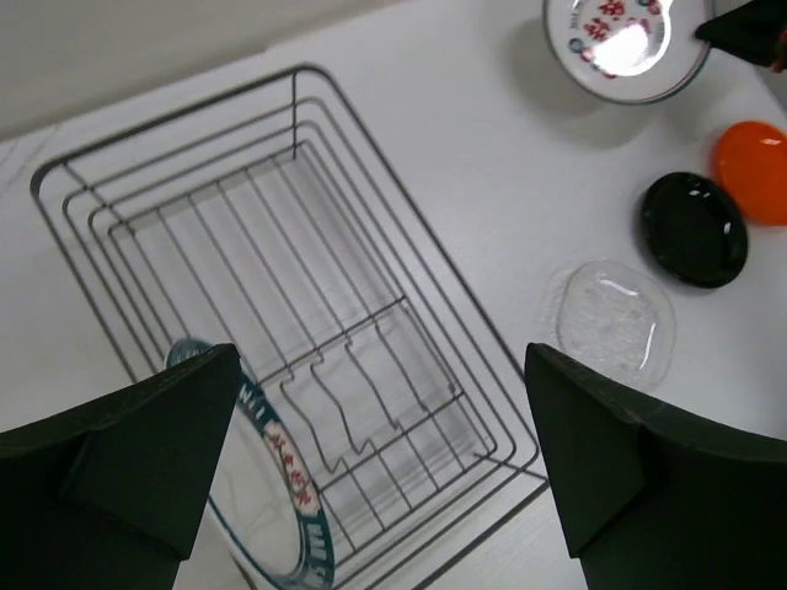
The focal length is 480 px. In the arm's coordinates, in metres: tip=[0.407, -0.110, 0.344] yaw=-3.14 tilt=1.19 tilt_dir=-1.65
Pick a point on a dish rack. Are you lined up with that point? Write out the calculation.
Dish rack: at (247, 218)
Spot straight below the gripper: (324, 416)
Gap right in the picture ≈ -0.084 m
Gap up in the picture ≈ 0.193 m
Picture right, in the arm's axes = (cos(yaw), sin(yaw)) = (cos(-3.14), sin(-3.14)) = (-1.000, -0.002)
Picture up, in the arm's axes = (-sin(yaw), cos(yaw)) = (0.002, -1.000)
Move = gap right × picture right + gap up × picture up = -0.084 × (-1.000, -0.002) + 0.193 × (0.002, -1.000) = (0.084, -0.193) m
Goal = tip + move = (0.407, -0.110) + (0.084, -0.193) = (0.491, -0.303) m
Length of the move = √(0.084² + (-0.193)²) = 0.210 m
Lined up (within 0.02 m)? 0.210 ≥ 0.02, so no
